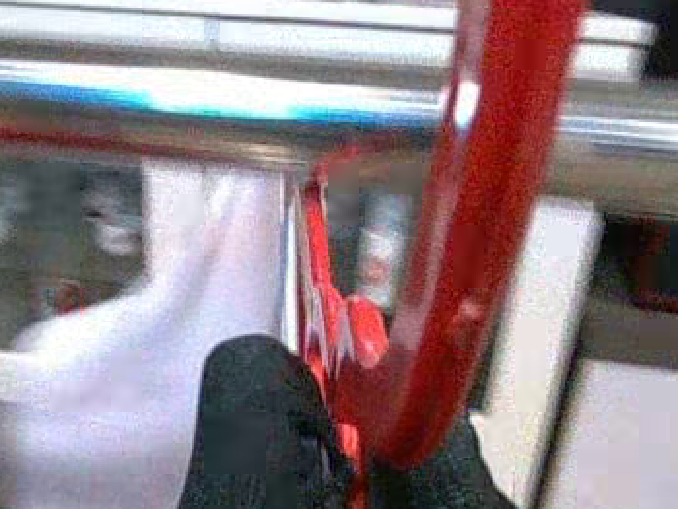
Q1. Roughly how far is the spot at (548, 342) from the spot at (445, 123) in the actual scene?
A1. 70.6 centimetres

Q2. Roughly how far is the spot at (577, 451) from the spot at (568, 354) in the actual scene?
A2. 10.5 centimetres

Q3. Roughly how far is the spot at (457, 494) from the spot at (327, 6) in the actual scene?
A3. 65.3 centimetres

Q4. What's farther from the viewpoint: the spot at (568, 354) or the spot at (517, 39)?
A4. the spot at (568, 354)

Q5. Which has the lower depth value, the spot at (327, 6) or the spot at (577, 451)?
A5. the spot at (327, 6)

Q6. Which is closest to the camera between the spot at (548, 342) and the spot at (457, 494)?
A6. the spot at (457, 494)

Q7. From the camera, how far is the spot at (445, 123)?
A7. 6.8 centimetres

